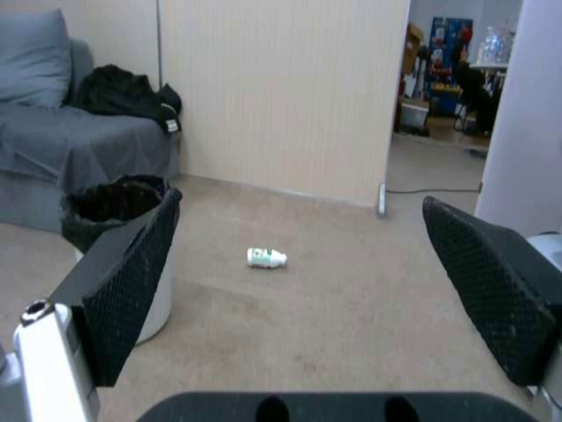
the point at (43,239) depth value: 103 centimeters
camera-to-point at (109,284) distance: 7 centimeters
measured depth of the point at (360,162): 155 centimeters
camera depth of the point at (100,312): 7 centimeters
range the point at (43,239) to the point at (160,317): 66 centimeters
